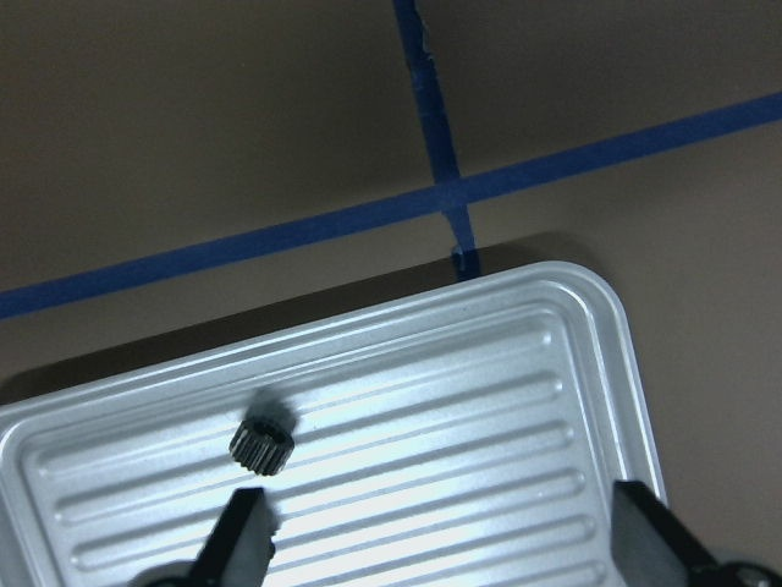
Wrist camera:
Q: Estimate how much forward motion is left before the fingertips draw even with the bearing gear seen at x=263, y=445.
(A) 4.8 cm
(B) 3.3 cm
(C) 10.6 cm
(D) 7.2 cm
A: (A)
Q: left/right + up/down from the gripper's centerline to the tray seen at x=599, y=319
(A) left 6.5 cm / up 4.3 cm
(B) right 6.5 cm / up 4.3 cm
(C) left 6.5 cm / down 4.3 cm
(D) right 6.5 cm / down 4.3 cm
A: (B)
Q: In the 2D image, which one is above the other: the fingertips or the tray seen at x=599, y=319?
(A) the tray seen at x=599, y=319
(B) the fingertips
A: (A)
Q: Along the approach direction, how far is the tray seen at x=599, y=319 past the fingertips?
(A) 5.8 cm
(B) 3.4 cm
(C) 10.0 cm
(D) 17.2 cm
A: (A)
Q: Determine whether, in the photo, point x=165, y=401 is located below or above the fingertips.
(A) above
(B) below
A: (A)
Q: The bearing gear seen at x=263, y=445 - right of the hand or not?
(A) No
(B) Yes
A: (A)
